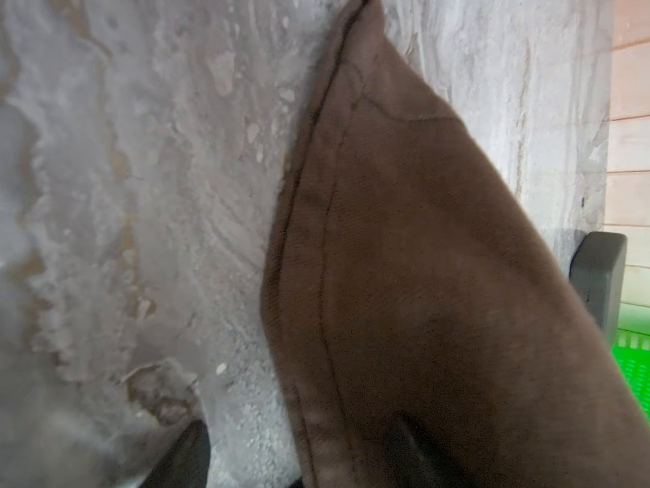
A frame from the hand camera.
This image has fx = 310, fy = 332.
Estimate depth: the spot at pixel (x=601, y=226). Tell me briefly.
I'd estimate 41.4 cm.
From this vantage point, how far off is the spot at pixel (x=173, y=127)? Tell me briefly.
Somewhere near 7.7 cm.
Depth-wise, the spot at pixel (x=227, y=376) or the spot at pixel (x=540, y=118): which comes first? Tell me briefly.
The spot at pixel (x=227, y=376) is closest.
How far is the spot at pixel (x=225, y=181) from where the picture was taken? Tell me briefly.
Roughly 8.8 cm from the viewpoint.
